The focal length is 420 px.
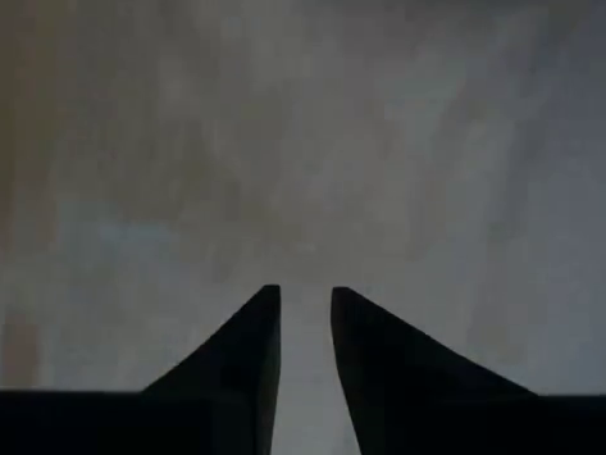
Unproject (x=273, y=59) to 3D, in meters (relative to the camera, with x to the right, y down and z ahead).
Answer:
(-0.010, -0.056, 0.139)

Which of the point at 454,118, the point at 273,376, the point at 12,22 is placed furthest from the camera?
the point at 454,118

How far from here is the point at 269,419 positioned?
7.4 centimetres

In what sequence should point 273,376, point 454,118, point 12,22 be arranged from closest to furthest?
point 273,376, point 12,22, point 454,118

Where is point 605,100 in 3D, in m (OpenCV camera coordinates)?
(0.114, -0.048, 0.168)

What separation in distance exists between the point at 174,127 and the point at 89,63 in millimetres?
33

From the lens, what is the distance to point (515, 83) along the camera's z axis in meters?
0.159

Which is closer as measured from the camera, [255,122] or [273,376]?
[273,376]

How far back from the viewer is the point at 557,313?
178 millimetres

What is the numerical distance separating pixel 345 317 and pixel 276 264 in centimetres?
6.4

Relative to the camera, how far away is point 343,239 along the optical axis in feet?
0.504

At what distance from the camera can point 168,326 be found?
0.473ft

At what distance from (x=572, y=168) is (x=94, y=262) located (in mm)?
181

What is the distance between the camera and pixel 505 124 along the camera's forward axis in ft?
0.527

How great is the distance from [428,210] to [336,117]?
0.162 feet

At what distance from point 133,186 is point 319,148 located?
0.214ft

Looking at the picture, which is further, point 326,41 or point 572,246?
point 572,246

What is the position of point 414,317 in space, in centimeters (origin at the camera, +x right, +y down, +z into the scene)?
(4.3, 3.5, 16.5)

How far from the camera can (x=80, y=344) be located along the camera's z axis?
13.8 cm

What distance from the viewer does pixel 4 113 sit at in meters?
0.123

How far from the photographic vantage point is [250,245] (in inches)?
5.77

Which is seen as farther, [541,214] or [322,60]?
[541,214]

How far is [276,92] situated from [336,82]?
0.070ft
